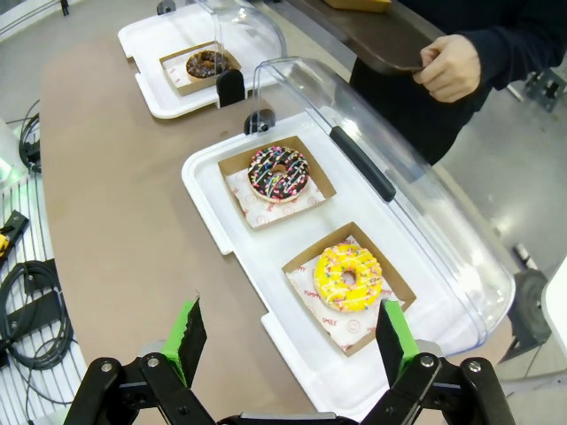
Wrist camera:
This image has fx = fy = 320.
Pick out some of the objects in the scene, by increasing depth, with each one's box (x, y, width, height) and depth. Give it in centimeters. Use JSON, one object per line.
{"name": "clear plastic lid", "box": [248, 58, 267, 290], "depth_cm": 28.2}
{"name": "white plastic tray", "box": [182, 113, 296, 307], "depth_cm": 37.3}
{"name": "brown cardboard box", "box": [282, 222, 134, 134], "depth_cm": 41.7}
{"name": "yellow frosted donut", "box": [315, 243, 67, 69], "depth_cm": 41.9}
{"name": "chocolate donut with sprinkles", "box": [248, 146, 61, 57], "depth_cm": 47.8}
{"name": "brown cardboard box", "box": [219, 136, 117, 92], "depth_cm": 49.6}
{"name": "brown cardboard box", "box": [159, 42, 82, 54], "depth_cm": 57.9}
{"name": "chocolate donut with sprinkles", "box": [186, 50, 44, 29], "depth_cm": 60.5}
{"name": "white plastic tray", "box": [118, 4, 156, 115], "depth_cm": 68.9}

